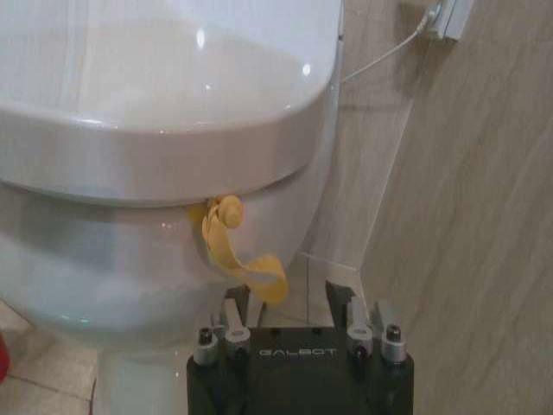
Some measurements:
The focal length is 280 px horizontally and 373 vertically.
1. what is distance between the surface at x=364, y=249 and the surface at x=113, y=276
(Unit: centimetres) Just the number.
85.1
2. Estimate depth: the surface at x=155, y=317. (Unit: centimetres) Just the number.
19.7
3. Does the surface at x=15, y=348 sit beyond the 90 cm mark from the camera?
no
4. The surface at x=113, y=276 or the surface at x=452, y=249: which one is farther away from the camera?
surface at x=452, y=249
